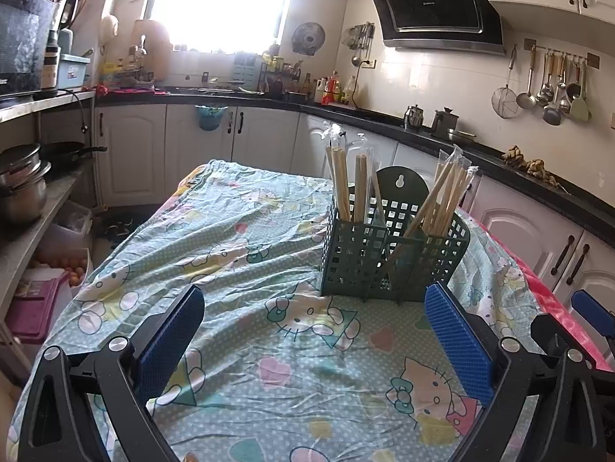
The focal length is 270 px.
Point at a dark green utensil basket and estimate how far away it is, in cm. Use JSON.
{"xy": [356, 249], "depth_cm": 30.7}
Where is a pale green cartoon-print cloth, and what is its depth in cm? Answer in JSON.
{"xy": [292, 388], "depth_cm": 20.4}
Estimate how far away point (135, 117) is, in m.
1.16
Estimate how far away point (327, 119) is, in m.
1.44
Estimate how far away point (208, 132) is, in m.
1.41
